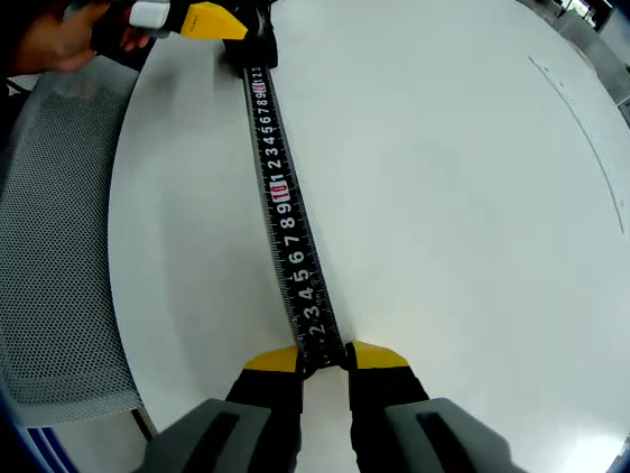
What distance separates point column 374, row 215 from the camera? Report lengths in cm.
It's 14.0 cm away.

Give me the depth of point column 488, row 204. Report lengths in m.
I'd say 0.133 m.

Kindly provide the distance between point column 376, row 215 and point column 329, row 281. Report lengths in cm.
Approximately 4.9 cm.

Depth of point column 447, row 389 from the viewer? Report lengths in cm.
I'd estimate 11.2 cm.

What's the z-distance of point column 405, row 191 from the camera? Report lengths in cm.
Roughly 14.1 cm from the viewpoint.

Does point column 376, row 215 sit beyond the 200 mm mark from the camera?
no

